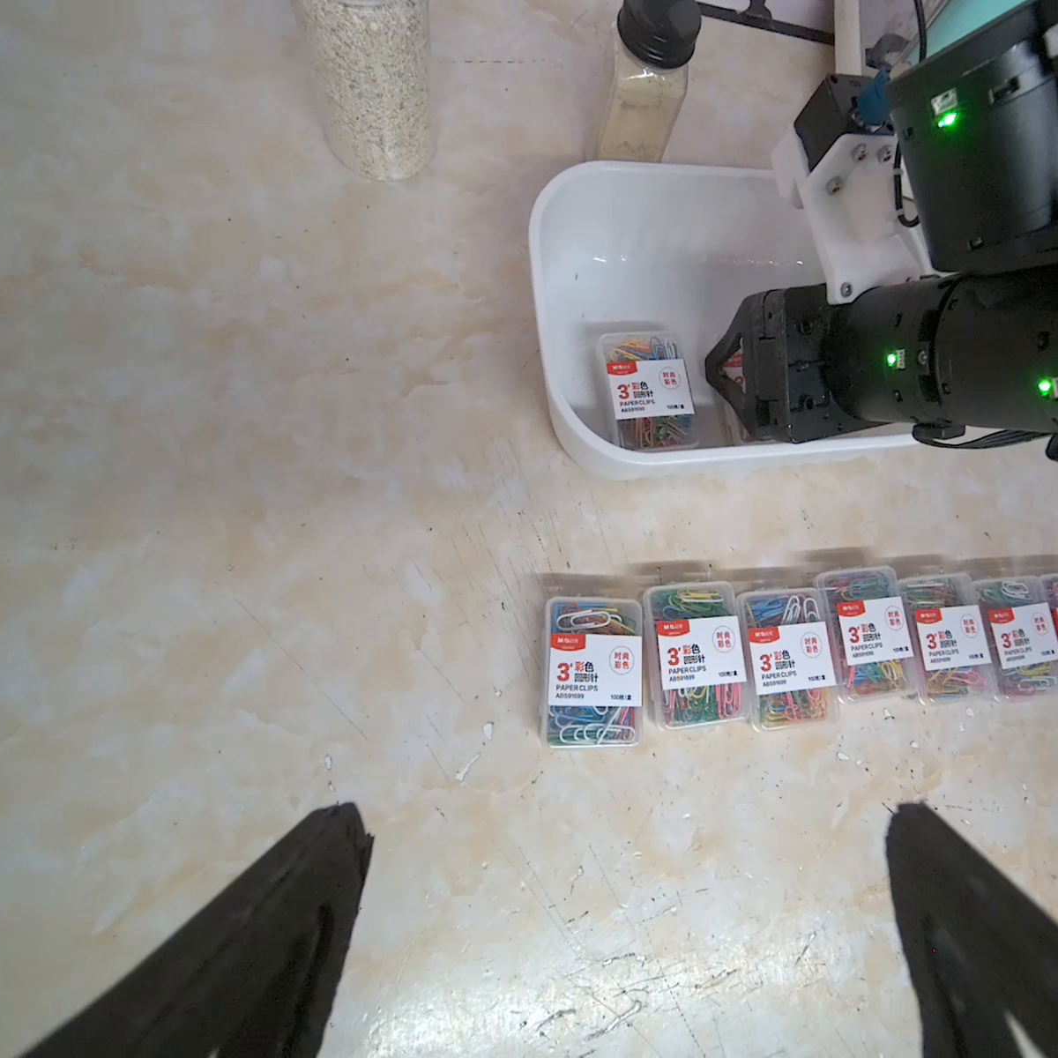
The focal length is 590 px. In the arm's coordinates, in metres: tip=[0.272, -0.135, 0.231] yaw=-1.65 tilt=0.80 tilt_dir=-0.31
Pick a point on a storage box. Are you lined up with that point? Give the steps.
Storage box: pixel (629, 239)
Where the gripper would land, going straight down: (510, 750)
Gap right in the image ≈ 0.057 m
Gap up in the image ≈ 0.278 m
Image right, in the arm's axes = (cos(yaw), sin(yaw)) = (cos(-1.65), sin(-1.65)) = (-0.079, -0.997)
Image up, in the arm's axes = (-sin(yaw), cos(yaw)) = (0.997, -0.079)
Move = gap right * image right + gap up * image up = 0.057 * (-0.079, -0.997) + 0.278 * (0.997, -0.079) = (0.273, -0.079) m
Goal = tip + move = (0.272, -0.135) + (0.273, -0.079) = (0.545, -0.214) m
Length of the move = sqrt(0.273^2 + (-0.079)^2) = 0.284 m
Lined up (within 0.02 m)? 0.284 >= 0.02, so no
